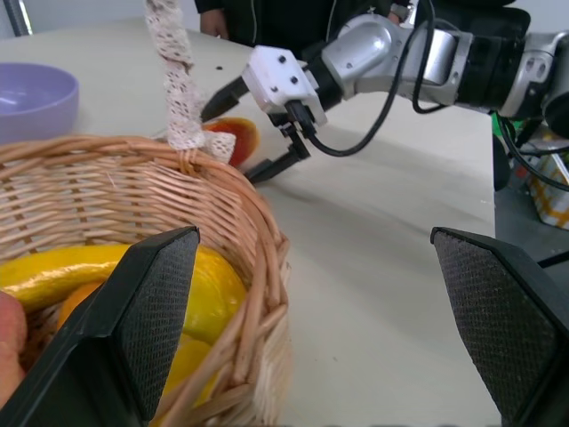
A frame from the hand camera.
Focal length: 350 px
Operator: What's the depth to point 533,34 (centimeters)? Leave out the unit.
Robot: 27.7
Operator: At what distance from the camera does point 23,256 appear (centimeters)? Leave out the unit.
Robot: 21.5
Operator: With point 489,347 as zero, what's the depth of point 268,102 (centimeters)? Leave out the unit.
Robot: 19.7
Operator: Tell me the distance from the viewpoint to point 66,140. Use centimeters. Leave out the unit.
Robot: 20.0
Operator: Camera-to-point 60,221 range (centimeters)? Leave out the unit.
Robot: 22.3
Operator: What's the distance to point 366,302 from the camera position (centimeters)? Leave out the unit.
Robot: 25.6
